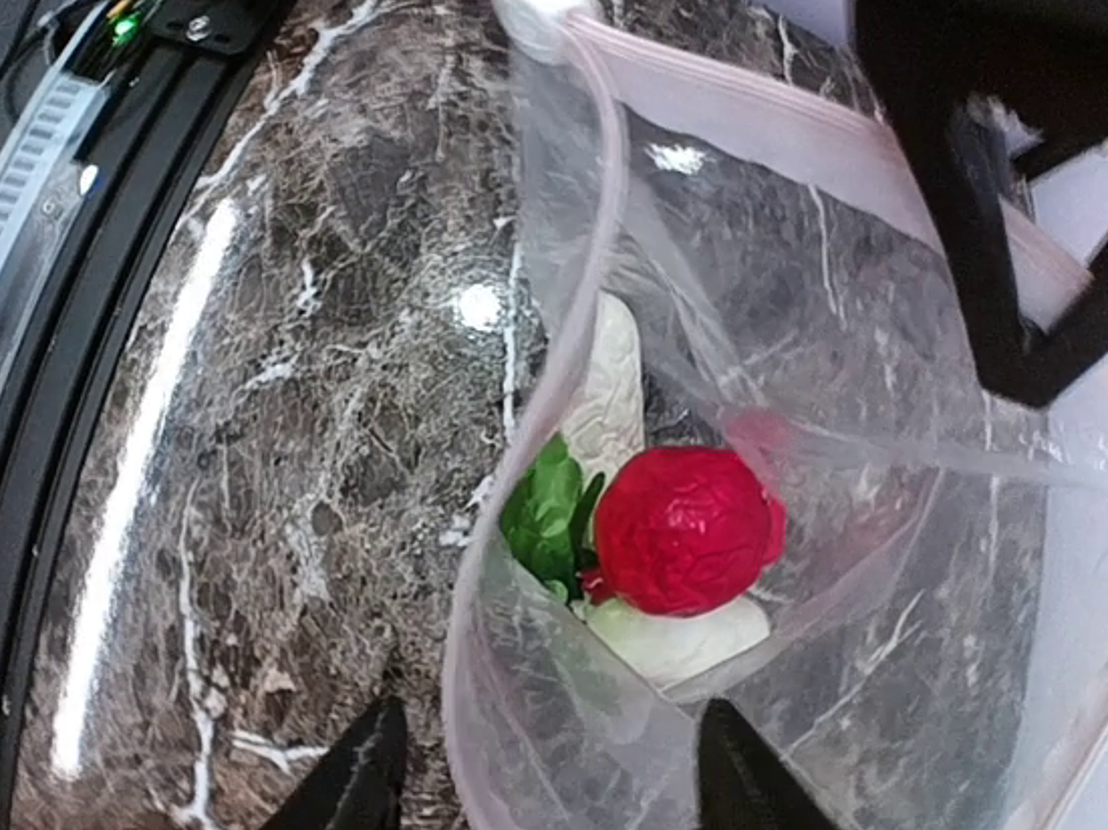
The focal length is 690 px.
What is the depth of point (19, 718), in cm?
24.6
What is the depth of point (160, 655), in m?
0.281
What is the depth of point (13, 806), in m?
0.231
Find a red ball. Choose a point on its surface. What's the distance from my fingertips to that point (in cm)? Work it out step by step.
Where the fingertips would meet: at (552, 732), depth ~ 9.4 cm
Red ball: at (685, 520), depth ~ 26.0 cm
Ahead = object depth - fingertip depth = 26.0 - 9.4 = 16.6 cm
Right of the fingertips ~ 5.2 cm
Down from the fingertips ~ 0.2 cm
Total distance = sqrt(ahead**2 + right**2 + down**2) = sqrt(16.6**2 + 5.2**2 + 0.2**2) = 17.4 cm
